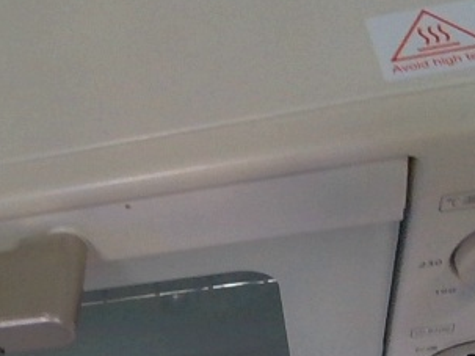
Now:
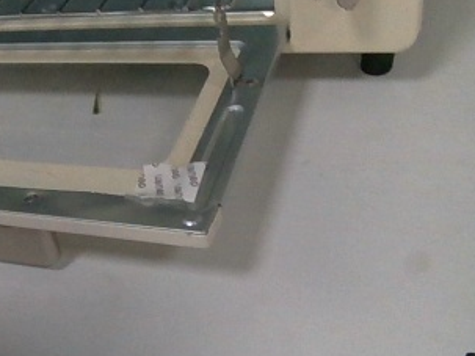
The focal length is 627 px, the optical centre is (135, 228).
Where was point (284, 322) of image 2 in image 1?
out of view
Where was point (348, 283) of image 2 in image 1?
out of view
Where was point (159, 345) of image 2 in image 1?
out of view
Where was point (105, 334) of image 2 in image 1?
out of view
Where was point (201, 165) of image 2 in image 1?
out of view
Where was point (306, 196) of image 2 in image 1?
out of view
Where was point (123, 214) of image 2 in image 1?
out of view
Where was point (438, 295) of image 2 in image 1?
out of view
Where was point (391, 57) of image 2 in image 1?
out of view
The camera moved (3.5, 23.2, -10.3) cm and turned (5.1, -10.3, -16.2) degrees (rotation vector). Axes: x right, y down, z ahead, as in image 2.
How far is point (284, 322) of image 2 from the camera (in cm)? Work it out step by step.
In image 1: out of view, so can't triangulate
Estimated depth ≈ 25.3 cm
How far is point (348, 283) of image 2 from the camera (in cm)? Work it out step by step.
In image 1: out of view, so can't triangulate
Estimated depth ≈ 26.0 cm
